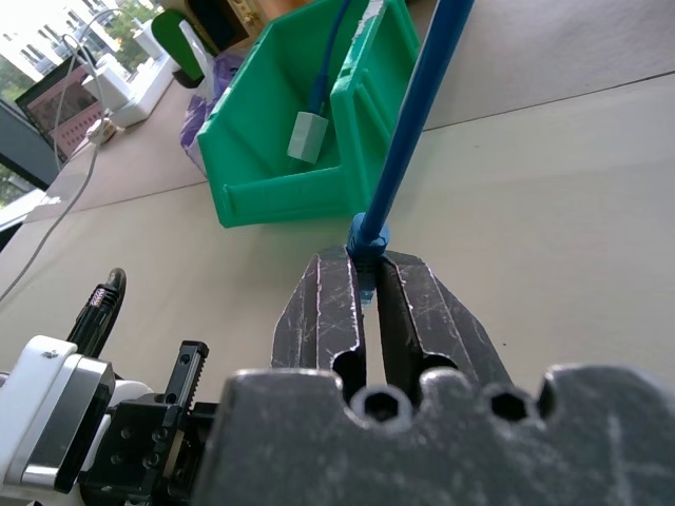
Q1. depth of the blue boot at x=368, y=235
I need it in millimeters. Tell me briefly.
A1. About 89 millimetres from the camera.

Q2. Tell me the distance from the viewpoint to the spot at x=359, y=127. I need it in millimeters. Tell me briefly.
A2. 231 millimetres or so.

Q3. So is the spot at x=227, y=369 further from the camera than 100 millimetres, would you say?
A3. yes

Q4. what's the real distance the blue boot at x=368, y=235 to the spot at x=359, y=127
I need it in millimeters. Tell me briefly.
A4. Around 156 millimetres, point to point.

Q5. closer to camera: the spot at x=377, y=127 or the spot at x=631, y=300? Tell me briefly.
A5. The spot at x=631, y=300 sits closer.

Q6. Measure how far the spot at x=293, y=57 and the spot at x=481, y=375 are from each other. I need it in millimeters. Tell me briefly.
A6. Around 338 millimetres, point to point.

Q7. Distance of the spot at x=293, y=57 from the lens? I need it in millimeters. Tell me briefly.
A7. Approximately 343 millimetres.

Q8. please estimate depth for the spot at x=167, y=82
I need it in millimeters. Tell me briefly.
A8. 644 millimetres, roughly.

